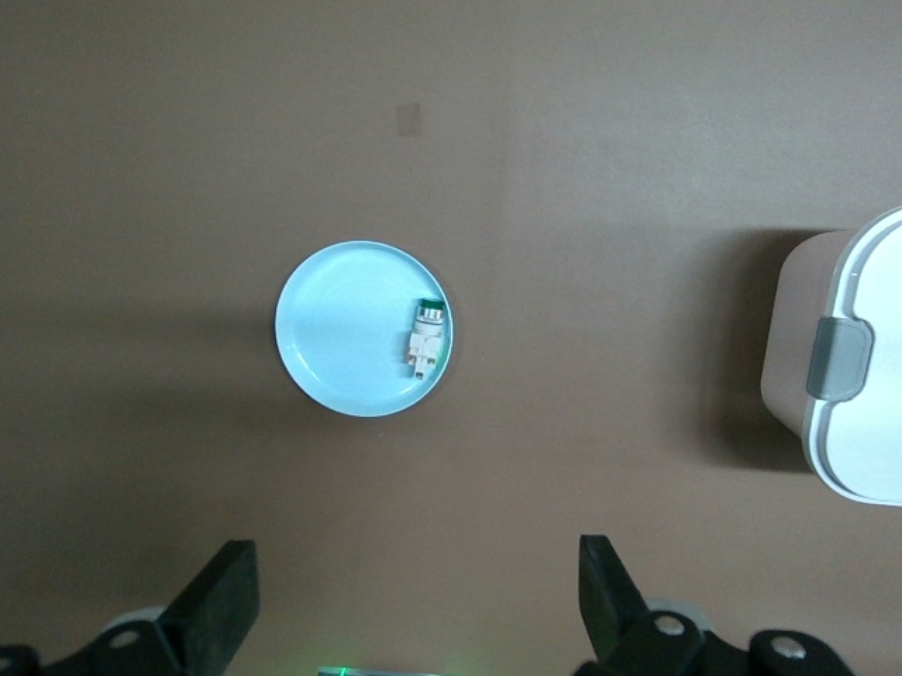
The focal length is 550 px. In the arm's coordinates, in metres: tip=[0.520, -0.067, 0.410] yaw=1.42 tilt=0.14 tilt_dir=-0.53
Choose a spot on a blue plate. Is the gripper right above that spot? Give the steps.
Blue plate: pixel (346, 310)
Spot straight below the gripper: (466, 316)
Offset right in the image ~ -0.128 m
Offset up in the image ~ 0.008 m
Image right, in the arm's axes = (cos(yaw), sin(yaw)) = (cos(1.42), sin(1.42)) = (0.150, 0.989)
Image up, in the arm's axes = (-sin(yaw), cos(yaw)) = (-0.989, 0.150)
Move = offset right * image right + offset up * image up = -0.128 * (0.150, 0.989) + 0.008 * (-0.989, 0.150) = (-0.027, -0.125) m
Target = tip + move = (0.520, -0.067) + (-0.027, -0.125) = (0.493, -0.192) m
Distance to move = sqrt((-0.027)**2 + (-0.125)**2) = 0.128 m
Lined up (within 0.02 m)? 0.128 >= 0.02, so no
